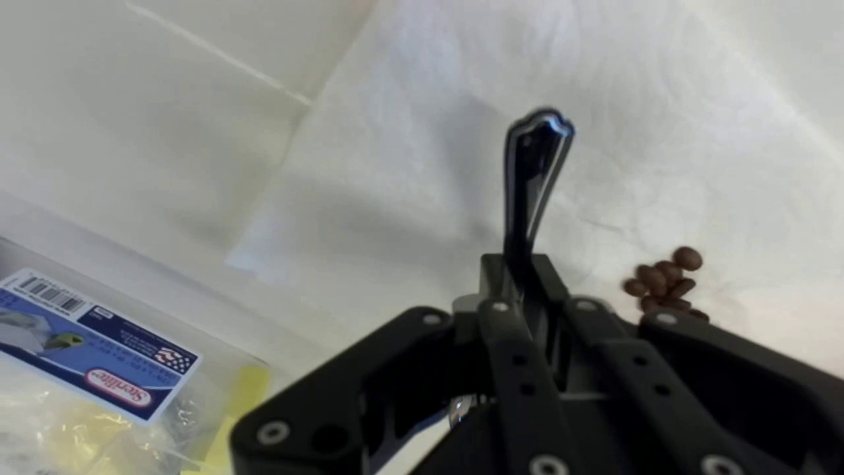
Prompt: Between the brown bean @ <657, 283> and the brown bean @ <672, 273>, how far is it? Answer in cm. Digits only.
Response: 0.7

